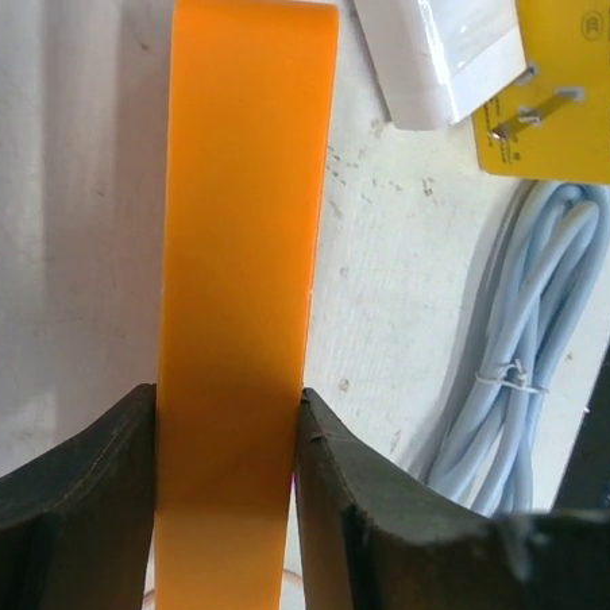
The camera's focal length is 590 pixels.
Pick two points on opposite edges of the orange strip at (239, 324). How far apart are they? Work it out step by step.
Real size ≈ 2.9 cm
Endpoints: (162, 321), (306, 328)
Apparent size = √((306 − 162)² + (328 − 321)²) = 144 px
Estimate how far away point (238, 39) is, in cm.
10.2
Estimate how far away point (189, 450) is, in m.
0.127
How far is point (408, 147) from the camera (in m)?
0.200
